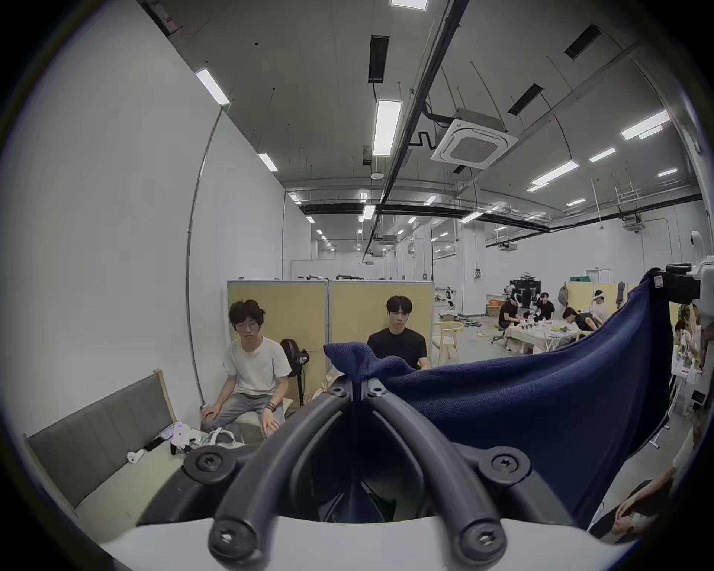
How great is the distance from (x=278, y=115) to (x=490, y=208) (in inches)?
284.46

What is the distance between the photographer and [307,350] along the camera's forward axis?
74.75 inches

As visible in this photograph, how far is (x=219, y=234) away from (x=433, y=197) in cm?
652.3

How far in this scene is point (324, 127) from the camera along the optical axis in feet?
14.284

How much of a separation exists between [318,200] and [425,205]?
3.495m

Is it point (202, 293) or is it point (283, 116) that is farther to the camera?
point (283, 116)

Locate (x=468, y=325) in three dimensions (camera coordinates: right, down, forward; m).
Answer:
(3.537, 1.226, 6.049)

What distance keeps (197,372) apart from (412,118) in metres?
3.799

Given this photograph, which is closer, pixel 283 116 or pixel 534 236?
pixel 283 116

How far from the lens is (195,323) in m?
1.364

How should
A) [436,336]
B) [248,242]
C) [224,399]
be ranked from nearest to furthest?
[224,399], [248,242], [436,336]

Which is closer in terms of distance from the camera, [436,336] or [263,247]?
[263,247]

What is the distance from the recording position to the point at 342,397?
87 millimetres

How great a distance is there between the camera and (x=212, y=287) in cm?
162.4

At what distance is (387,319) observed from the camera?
1.905 metres

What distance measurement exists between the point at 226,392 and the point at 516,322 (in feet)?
16.170

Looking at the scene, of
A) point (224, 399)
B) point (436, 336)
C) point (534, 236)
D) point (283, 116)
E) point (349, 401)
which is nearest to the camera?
point (349, 401)

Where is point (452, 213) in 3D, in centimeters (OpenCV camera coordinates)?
(317.1, -245.7, 635.8)

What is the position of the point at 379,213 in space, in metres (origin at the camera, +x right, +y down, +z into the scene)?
(0.696, -2.286, 6.343)

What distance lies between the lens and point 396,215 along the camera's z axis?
686.9 centimetres

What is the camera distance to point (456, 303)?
24.360 ft

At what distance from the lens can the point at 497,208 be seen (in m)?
6.339

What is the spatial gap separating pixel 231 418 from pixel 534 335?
14.133 feet
